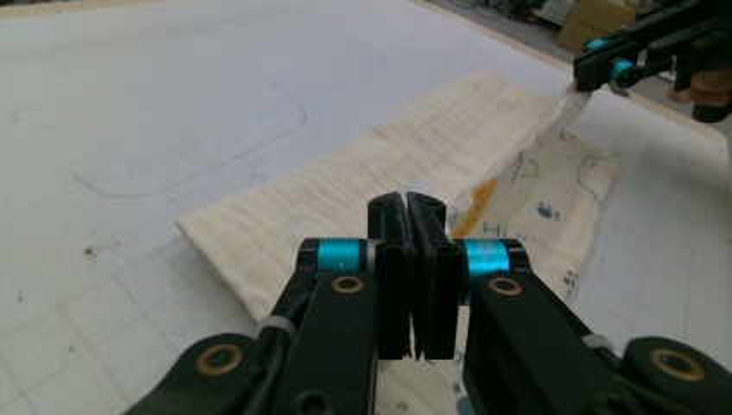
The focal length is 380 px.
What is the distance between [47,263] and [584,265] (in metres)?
0.267

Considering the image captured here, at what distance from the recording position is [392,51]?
38.6 centimetres

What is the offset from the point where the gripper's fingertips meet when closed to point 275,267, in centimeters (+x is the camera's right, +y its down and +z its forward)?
(-5.1, 2.0, 5.6)

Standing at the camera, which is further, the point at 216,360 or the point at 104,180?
the point at 104,180

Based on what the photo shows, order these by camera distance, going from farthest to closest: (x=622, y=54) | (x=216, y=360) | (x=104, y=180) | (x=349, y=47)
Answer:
(x=349, y=47)
(x=622, y=54)
(x=104, y=180)
(x=216, y=360)

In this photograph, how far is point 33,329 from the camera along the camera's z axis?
5.33 inches

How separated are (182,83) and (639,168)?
370mm

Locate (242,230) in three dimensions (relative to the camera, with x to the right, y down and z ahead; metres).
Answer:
(-0.059, 0.011, 0.180)

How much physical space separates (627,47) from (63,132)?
37.0cm

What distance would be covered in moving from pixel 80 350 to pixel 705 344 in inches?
11.26

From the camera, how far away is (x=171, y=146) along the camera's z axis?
21.8 cm

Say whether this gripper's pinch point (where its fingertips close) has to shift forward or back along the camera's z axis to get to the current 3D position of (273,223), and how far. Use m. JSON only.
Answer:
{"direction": "forward", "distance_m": 0.076}

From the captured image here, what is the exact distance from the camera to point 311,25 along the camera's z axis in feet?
1.285

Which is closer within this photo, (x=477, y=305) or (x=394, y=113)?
(x=477, y=305)

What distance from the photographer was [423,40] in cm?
42.6

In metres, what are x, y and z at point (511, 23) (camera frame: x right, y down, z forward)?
(1.124, -1.422, 2.878)

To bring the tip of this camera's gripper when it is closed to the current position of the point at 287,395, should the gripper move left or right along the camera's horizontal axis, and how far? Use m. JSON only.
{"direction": "left", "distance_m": 0.020}

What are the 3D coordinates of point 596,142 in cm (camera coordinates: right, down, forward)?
(20.6, -5.8, 33.3)

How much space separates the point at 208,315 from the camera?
0.499 feet

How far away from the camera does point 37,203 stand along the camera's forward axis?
0.568 feet

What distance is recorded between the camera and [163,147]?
0.216 m

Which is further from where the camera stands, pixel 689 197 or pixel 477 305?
pixel 689 197

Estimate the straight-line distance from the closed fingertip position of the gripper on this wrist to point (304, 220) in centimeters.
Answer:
9.4

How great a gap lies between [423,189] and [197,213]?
0.131 metres

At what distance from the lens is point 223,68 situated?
0.293 meters

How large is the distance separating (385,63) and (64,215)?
283 millimetres

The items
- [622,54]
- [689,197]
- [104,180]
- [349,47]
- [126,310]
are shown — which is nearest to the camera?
[126,310]
